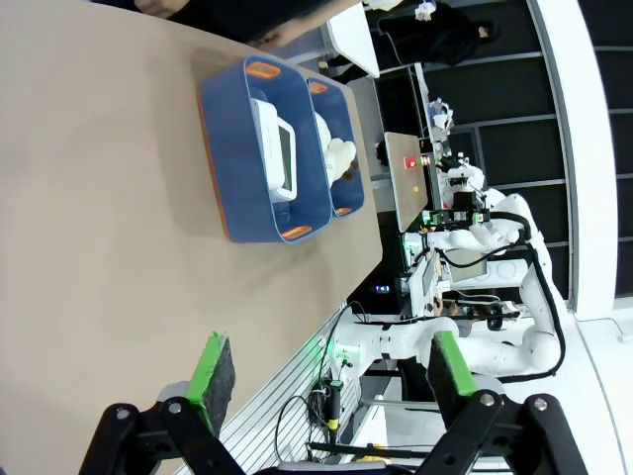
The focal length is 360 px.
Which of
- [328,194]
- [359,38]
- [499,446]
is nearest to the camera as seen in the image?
[499,446]

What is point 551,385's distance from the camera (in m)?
2.587

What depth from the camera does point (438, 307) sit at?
8.433 feet

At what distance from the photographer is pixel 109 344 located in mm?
330

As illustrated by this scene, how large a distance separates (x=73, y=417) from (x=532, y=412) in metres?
0.383

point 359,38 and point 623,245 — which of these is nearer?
point 359,38

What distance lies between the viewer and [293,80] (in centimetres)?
58.9

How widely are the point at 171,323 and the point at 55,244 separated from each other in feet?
0.584

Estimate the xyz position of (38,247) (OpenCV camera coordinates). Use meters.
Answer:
(-0.262, 0.005, 0.266)

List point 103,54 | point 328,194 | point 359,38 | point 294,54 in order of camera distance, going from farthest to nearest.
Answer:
point 294,54 > point 359,38 > point 328,194 > point 103,54

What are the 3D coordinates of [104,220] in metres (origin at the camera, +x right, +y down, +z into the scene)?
(-0.228, -0.025, 0.340)

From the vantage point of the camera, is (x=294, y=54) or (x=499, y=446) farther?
(x=294, y=54)

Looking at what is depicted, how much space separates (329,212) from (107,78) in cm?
42.0

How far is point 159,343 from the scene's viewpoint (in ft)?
1.289

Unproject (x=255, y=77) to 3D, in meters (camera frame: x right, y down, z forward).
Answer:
(-0.103, -0.280, 0.559)

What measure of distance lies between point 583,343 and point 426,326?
10.797 ft

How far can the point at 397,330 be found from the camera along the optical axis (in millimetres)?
1068

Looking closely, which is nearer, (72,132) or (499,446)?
(499,446)

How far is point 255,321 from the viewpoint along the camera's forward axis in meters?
0.568

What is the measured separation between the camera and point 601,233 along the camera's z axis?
319.9 cm

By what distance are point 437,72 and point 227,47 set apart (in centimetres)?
411.9

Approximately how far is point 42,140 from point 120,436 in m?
0.326

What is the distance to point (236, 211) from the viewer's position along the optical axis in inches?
19.54
